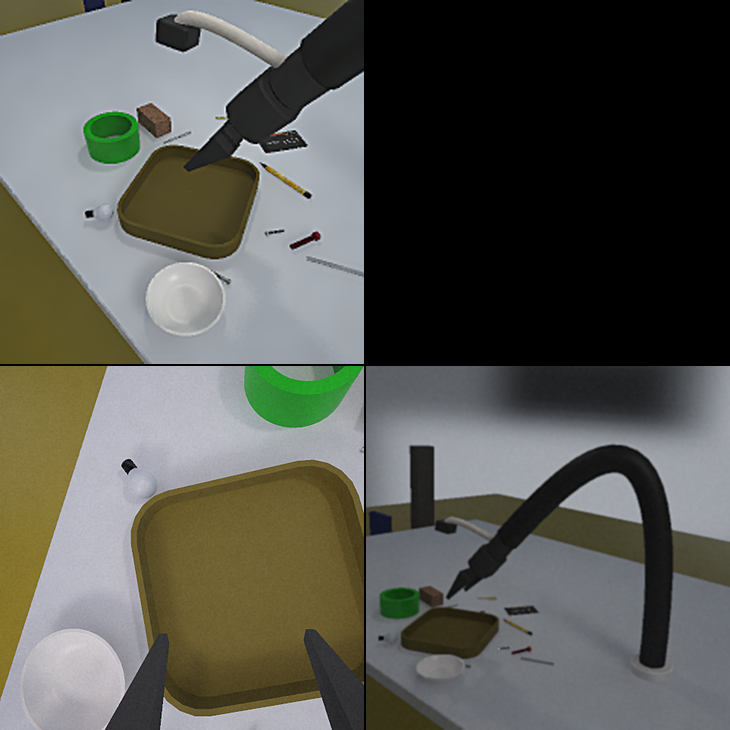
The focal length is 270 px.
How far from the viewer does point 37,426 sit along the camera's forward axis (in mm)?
1081

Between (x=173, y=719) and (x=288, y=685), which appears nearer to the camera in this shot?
(x=288, y=685)

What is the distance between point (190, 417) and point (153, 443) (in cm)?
4.6

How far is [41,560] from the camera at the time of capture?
1016 millimetres

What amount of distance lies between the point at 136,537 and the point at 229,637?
121 mm

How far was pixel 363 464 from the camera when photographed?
0.784 ft

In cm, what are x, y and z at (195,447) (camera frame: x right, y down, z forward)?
(1.4, -9.9, 26.8)

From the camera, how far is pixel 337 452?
244 millimetres

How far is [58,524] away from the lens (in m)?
0.284

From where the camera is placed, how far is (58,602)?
0.275 meters

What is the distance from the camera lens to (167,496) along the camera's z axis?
0.240 meters

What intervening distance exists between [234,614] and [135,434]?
20.3 centimetres

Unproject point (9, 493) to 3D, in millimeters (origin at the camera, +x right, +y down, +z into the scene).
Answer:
(-639, -205, 1069)

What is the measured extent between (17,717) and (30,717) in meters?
0.038

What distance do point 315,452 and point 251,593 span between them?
0.147 m

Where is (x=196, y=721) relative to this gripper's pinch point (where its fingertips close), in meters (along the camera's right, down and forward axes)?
(-0.013, 0.111, 0.108)

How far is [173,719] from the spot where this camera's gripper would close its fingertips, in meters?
0.160

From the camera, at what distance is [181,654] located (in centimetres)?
24.6

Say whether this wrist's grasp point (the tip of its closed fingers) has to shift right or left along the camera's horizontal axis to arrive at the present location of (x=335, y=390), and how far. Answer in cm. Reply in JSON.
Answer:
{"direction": "right", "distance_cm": 9.4}

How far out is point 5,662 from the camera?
99.7 cm

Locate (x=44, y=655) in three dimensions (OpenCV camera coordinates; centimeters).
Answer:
(-12.4, 9.7, 25.7)

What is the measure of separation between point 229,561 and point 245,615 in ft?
0.165
